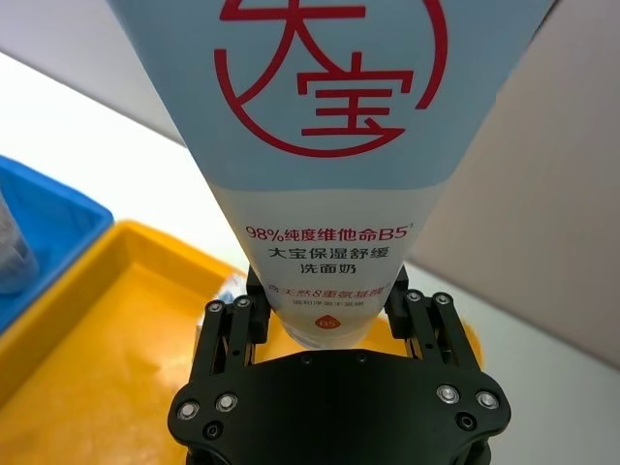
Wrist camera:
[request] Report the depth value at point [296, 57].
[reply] 2.5 inches or so.
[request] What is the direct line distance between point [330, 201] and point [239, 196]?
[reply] Looks like 0.9 inches.
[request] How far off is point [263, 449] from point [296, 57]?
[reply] Around 3.6 inches.
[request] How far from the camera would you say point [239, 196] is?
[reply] Estimated at 3.8 inches.
